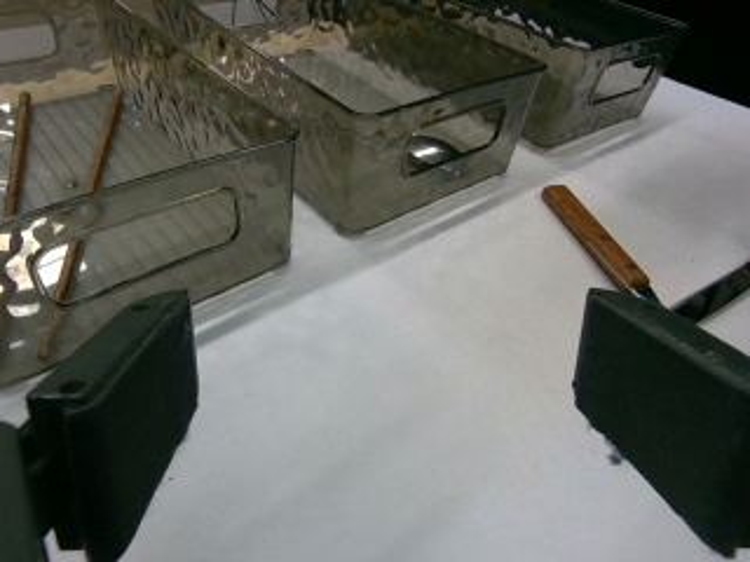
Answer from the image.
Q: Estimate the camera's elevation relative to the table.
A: 0.184 m
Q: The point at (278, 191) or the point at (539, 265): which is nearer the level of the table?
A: the point at (539, 265)
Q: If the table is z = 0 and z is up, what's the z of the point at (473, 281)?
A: 0.000 m
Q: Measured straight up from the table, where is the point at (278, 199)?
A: 0.046 m
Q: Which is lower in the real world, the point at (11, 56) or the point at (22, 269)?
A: the point at (11, 56)
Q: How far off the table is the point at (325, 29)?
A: 0.027 m
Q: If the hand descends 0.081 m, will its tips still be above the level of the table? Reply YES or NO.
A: YES
